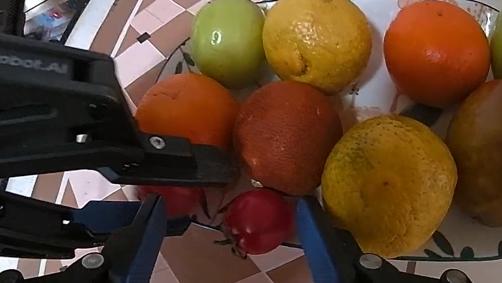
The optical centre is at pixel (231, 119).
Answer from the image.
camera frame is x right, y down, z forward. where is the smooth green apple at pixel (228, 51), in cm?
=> [-0.1, -4.1, 17.4]
